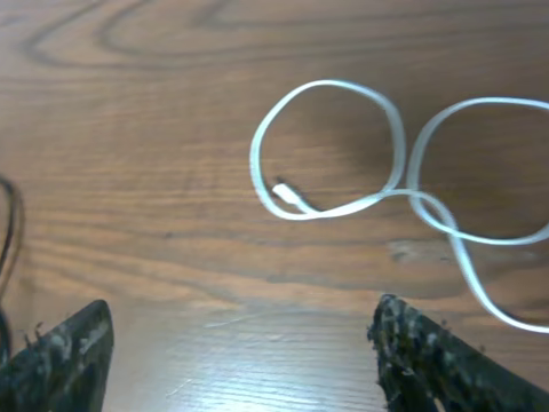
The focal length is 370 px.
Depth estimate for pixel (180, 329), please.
Estimated at 0.270 meters.
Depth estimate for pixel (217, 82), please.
Estimated at 0.302 meters.
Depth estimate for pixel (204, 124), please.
Estimated at 0.298 meters.
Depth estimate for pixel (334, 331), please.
Estimated at 0.250 meters.
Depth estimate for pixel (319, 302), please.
Estimated at 0.255 meters.
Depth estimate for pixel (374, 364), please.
Estimated at 0.242 meters.
